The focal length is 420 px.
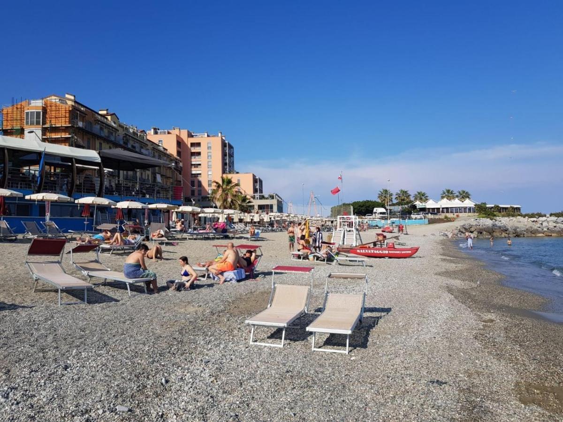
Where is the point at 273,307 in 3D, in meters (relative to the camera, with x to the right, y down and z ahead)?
(-0.14, 1.69, 7.25)

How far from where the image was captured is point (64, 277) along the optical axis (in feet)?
27.9

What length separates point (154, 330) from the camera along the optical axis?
6.62 metres

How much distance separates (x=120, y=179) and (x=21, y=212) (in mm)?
22512

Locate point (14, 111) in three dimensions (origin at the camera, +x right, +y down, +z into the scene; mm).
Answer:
(-29550, -10994, 46156)

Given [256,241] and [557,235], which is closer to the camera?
[256,241]

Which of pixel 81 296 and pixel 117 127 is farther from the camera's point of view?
pixel 117 127

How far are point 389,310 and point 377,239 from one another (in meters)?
16.3

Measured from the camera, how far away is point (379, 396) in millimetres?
4559

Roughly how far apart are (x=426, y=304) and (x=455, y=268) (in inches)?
428

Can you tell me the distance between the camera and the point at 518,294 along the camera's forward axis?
12867 millimetres

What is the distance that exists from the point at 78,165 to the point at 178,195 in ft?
54.9

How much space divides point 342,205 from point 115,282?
3767 cm

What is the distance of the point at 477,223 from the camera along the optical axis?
73.4 meters

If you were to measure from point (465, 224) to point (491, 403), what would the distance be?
3022 inches

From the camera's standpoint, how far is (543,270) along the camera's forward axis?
21.5 m

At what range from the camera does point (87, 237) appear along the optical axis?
18.4 metres

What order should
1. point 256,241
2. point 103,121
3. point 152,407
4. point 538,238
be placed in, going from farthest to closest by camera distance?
point 538,238 → point 103,121 → point 256,241 → point 152,407

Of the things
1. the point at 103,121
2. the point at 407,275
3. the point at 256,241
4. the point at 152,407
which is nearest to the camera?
the point at 152,407

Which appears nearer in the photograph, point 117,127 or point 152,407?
point 152,407

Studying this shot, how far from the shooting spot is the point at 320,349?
6090 millimetres

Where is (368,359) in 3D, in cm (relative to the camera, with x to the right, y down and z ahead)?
(121, 206, 577)

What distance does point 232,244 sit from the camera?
11.8 m
